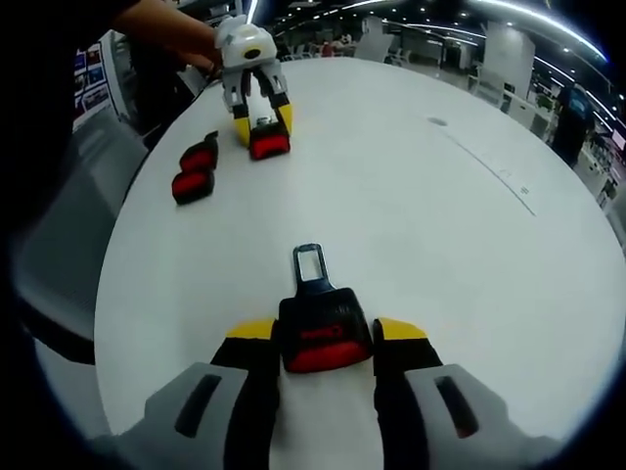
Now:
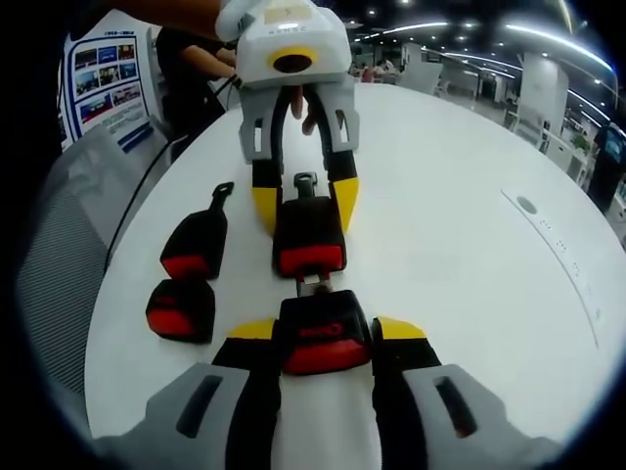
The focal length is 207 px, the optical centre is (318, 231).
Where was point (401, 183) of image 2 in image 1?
[330, 119]
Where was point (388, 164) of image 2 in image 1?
[324, 110]
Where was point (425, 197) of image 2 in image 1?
[347, 124]
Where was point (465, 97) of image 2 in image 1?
[429, 65]
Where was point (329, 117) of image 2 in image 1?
[269, 79]
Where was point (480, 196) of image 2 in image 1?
[394, 122]
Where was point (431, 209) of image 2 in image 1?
[349, 128]
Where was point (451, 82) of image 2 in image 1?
[413, 52]
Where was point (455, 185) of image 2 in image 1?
[373, 117]
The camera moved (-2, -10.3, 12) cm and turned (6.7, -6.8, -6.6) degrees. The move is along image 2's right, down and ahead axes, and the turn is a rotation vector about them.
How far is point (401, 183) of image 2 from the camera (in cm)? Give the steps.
Match in image 1: (330, 119)
Lens distortion: too large to triangulate
Depth ≈ 24.7 cm
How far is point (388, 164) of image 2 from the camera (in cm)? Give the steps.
Match in image 1: (324, 110)
Lens distortion: too large to triangulate
Depth ≈ 28.6 cm
